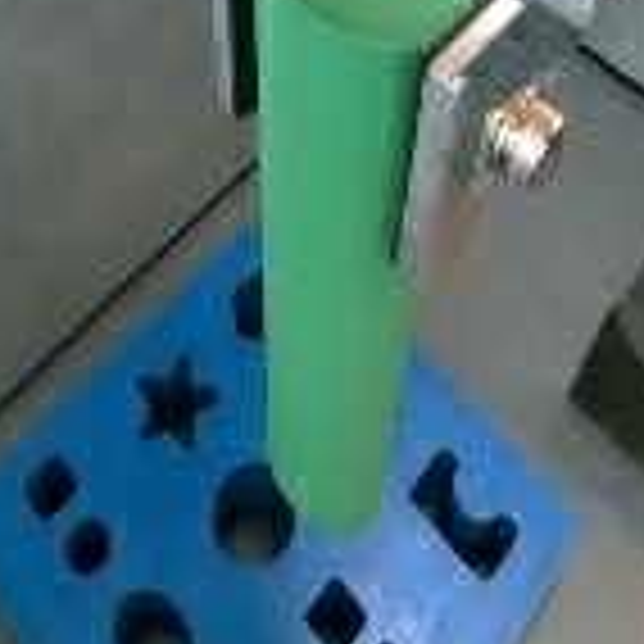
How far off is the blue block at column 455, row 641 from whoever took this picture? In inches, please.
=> 13.4 in.
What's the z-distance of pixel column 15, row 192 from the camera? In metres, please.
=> 0.424 m.
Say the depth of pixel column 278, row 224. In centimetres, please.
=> 15.4 cm.
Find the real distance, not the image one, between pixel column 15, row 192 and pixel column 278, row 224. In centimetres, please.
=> 32.6 cm.
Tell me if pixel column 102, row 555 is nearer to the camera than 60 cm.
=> Yes.
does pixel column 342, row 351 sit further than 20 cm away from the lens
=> No.
